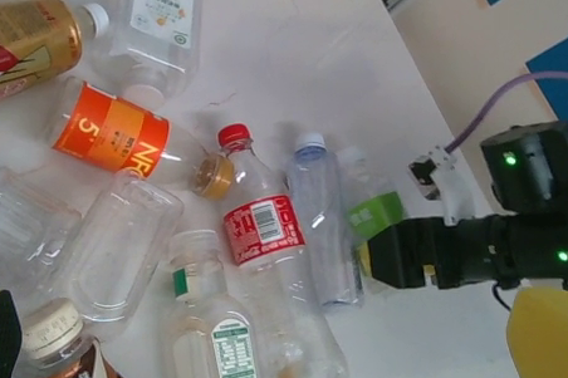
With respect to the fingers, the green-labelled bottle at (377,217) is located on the right.
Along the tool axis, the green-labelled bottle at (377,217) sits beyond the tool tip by 34cm.
